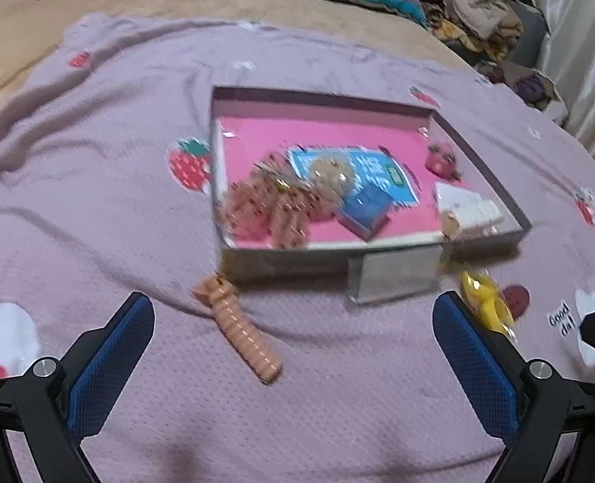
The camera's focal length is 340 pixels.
Prompt: From where the camera stands, is the point at 143,164 or the point at 161,321 closer?
Response: the point at 161,321

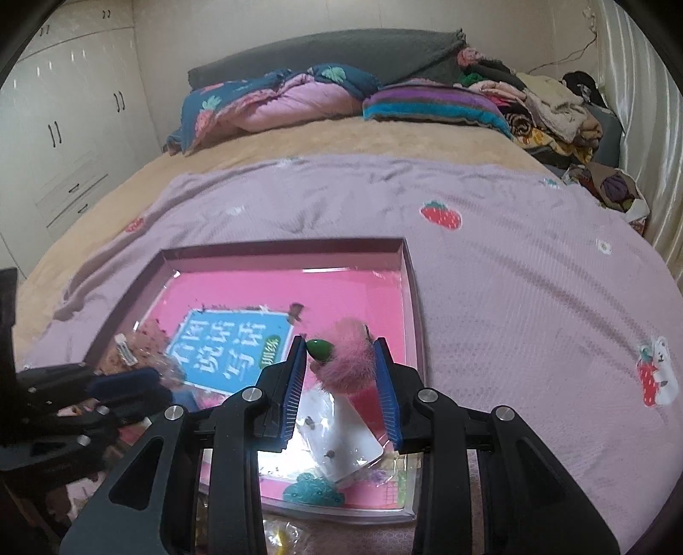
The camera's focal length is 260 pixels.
Prompt: From where the camera stands, is the point at 411,427 or the point at 234,261 closer?
Response: the point at 411,427

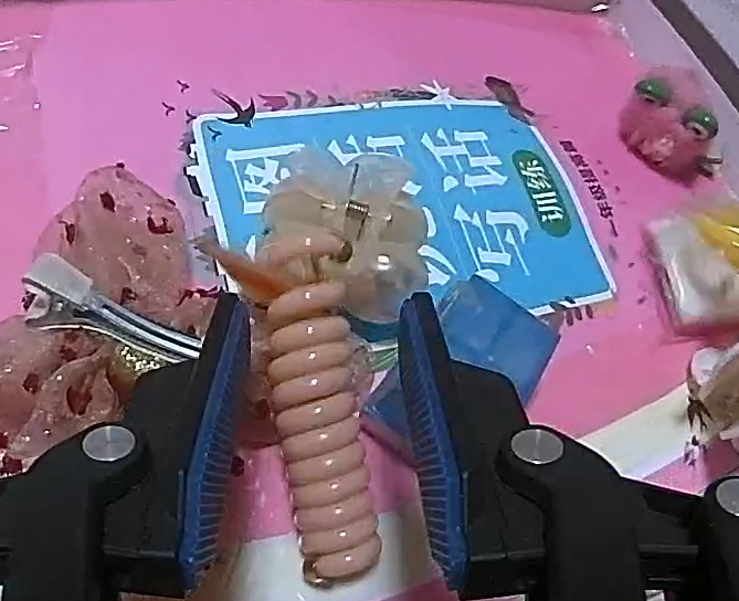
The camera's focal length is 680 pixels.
Prompt: From where the camera stands, is the point at 207,231 or the point at 236,572 closer?
Response: the point at 236,572

